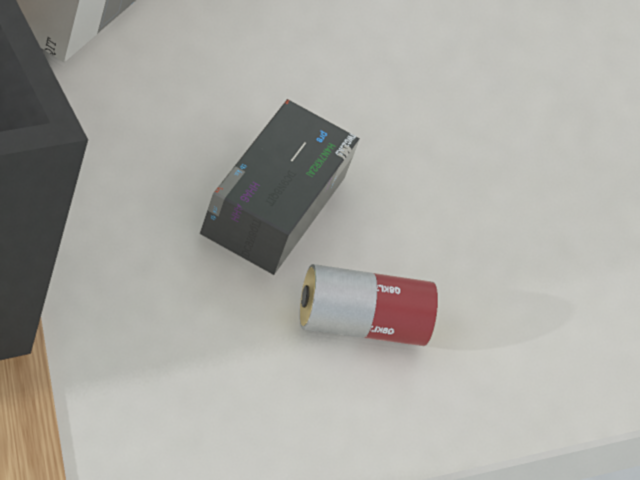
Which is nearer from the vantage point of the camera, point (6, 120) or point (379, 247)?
point (6, 120)

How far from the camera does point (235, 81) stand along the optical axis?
1036 mm

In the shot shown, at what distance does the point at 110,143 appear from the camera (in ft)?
3.261

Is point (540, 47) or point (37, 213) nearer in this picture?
point (37, 213)

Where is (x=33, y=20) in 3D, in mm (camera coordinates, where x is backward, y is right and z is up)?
(-1008, -119, 91)

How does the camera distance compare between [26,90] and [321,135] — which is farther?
[321,135]

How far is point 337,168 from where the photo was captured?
0.981 m

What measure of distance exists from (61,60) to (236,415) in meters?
0.186

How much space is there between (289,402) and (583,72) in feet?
0.832

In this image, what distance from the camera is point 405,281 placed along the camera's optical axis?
3.120 feet

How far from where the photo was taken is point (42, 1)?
3.274 ft

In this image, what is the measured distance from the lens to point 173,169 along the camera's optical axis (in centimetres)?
99.3

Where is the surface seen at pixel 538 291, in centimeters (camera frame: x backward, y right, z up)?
(-100.1, 9.0, -2.1)

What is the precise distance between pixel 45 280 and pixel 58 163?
0.066 metres

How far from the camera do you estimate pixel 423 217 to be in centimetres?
101.2

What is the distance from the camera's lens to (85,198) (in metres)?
0.971

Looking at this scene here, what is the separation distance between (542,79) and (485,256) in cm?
11.7
